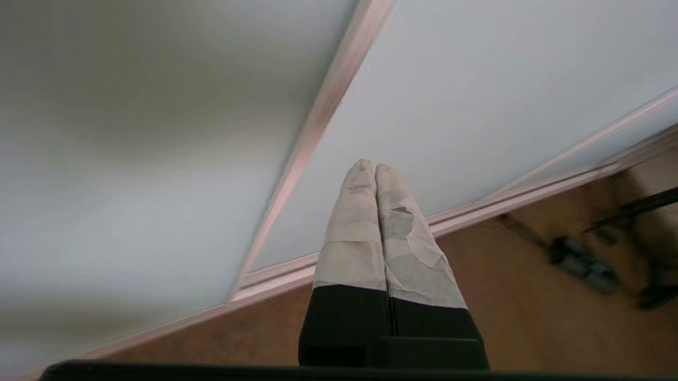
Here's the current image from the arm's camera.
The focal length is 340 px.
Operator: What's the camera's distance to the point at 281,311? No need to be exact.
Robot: 78 centimeters.
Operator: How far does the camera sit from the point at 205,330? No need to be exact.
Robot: 72 centimeters.
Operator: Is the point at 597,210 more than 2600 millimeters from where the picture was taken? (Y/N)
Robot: N.
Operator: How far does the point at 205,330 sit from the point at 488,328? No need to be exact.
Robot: 74 centimeters.
